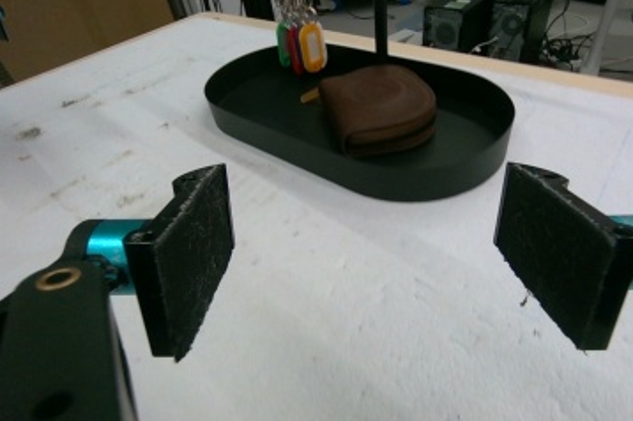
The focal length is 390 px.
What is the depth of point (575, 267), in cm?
8.3
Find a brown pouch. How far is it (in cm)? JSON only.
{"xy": [377, 98], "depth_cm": 31.4}
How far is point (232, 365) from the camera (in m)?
0.193
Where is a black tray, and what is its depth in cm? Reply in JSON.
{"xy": [255, 89], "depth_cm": 42.4}
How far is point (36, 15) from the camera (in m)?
1.538
